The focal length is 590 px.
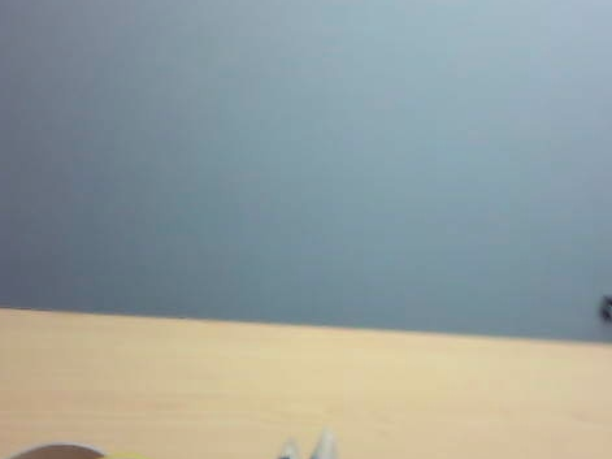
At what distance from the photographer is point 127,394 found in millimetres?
603

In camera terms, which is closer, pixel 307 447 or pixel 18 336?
pixel 307 447

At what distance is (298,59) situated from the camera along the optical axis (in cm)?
170.8

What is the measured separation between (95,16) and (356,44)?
69.9 cm

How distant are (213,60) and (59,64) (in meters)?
0.395

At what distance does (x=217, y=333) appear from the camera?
751 millimetres

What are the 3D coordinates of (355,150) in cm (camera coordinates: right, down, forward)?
(15.3, -24.6, 182.6)

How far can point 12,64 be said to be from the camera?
161.1cm

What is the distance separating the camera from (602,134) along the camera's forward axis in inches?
77.23

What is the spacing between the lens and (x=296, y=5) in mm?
1662

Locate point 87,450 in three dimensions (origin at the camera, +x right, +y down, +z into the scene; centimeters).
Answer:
(-13.7, 14.0, 38.4)

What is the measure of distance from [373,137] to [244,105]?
401 mm

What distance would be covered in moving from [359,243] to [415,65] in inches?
23.10

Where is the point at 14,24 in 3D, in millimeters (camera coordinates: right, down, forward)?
(-734, -520, 1583)

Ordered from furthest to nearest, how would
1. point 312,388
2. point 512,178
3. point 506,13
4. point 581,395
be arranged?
point 512,178 → point 506,13 → point 581,395 → point 312,388

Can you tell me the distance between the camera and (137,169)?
5.707ft

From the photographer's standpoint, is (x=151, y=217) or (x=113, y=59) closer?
(x=113, y=59)

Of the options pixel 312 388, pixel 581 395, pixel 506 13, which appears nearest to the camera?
pixel 312 388

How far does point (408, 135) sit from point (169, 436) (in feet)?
4.759

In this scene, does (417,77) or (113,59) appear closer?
(113,59)

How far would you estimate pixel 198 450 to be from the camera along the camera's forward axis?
1.759ft

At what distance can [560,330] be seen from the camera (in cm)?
223.5

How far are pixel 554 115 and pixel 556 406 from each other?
144.8 cm
